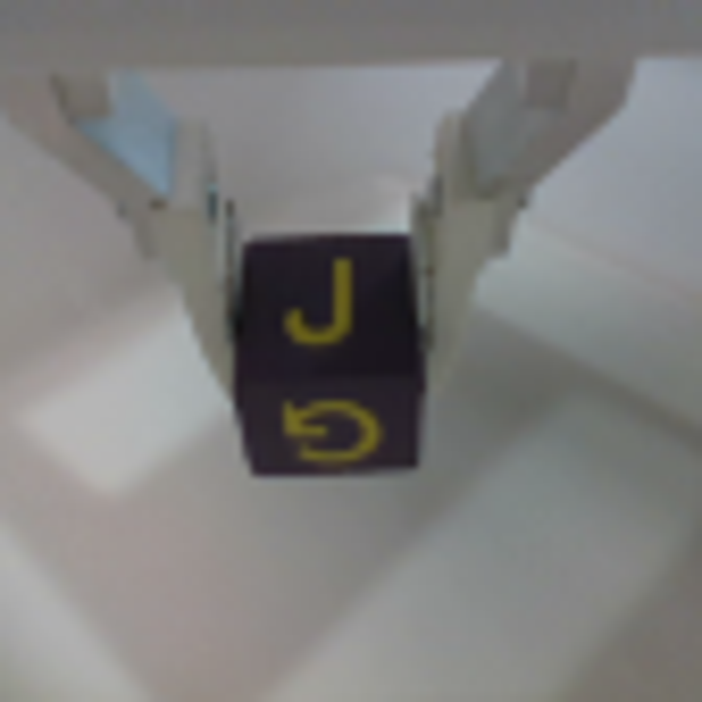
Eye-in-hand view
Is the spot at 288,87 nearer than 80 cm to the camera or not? yes
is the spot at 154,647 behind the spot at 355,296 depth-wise yes
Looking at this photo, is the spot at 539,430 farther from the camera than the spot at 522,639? yes
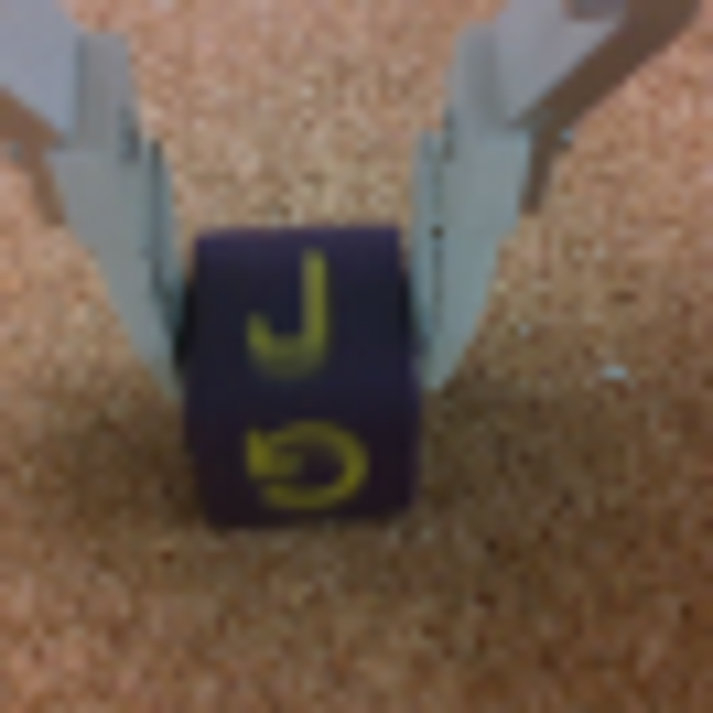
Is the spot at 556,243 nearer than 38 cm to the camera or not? yes
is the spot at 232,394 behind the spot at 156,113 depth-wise no
